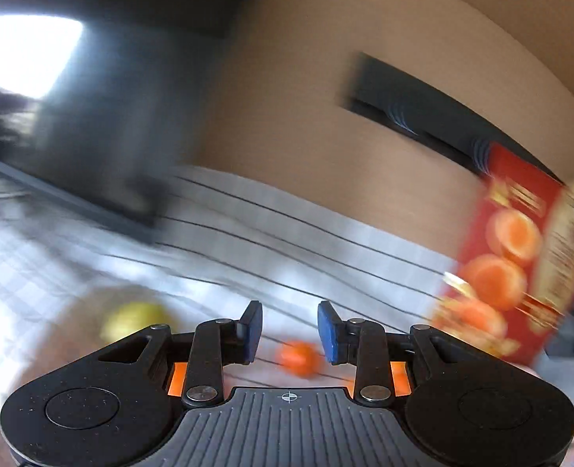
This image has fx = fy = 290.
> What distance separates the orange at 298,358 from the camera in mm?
280
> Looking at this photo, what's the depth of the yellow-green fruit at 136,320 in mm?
205
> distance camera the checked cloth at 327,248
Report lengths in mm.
408
